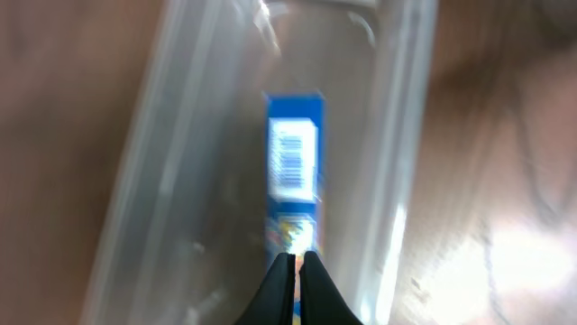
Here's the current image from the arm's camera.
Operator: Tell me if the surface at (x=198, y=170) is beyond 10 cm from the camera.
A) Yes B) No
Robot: A
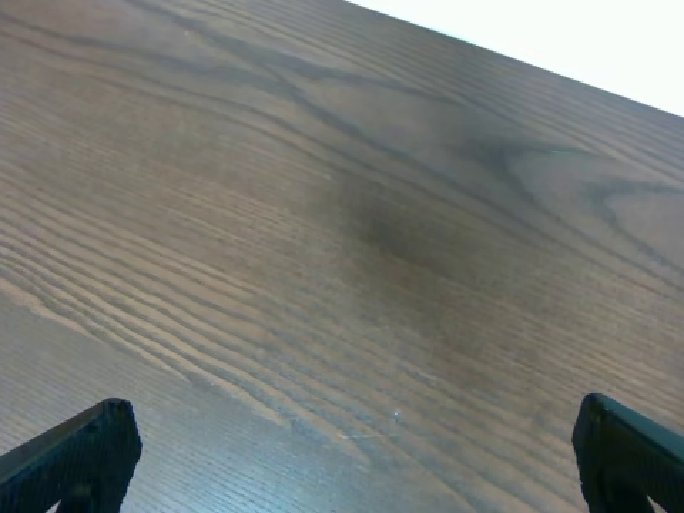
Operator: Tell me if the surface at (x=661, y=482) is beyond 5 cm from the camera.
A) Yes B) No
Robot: A
